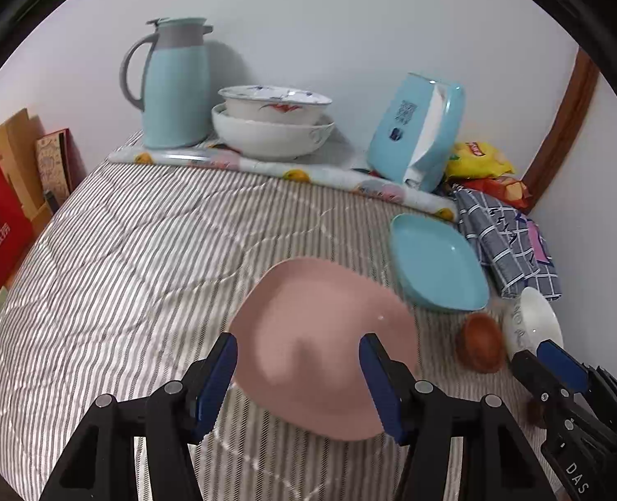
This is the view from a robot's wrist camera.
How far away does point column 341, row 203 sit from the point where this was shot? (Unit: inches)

roughly 13.7 inches

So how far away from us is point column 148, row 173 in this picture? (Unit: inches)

roughly 12.7 inches

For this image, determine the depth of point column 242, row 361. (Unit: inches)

roughly 6.7 inches

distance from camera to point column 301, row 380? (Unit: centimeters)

roughly 17.4 centimeters

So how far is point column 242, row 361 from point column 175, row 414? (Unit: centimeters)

roughly 11.9 centimeters

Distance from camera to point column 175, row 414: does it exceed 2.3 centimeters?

yes

